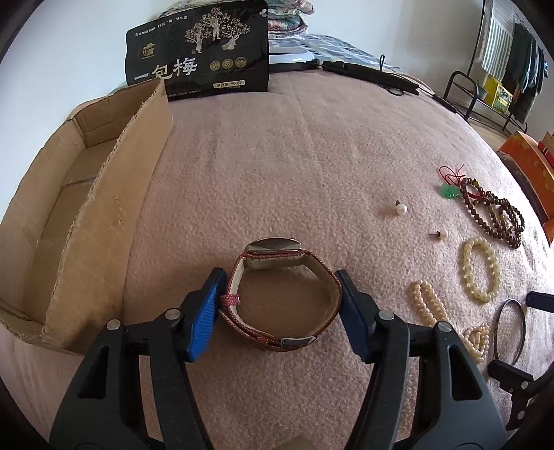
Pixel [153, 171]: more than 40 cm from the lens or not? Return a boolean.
False
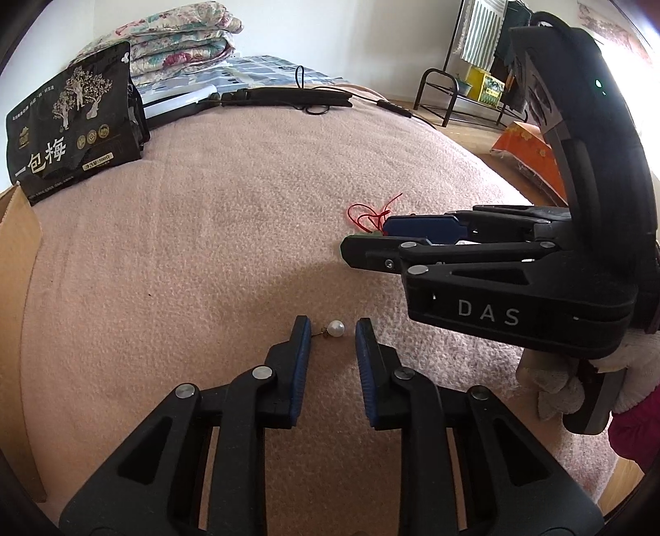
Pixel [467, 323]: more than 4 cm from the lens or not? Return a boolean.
True
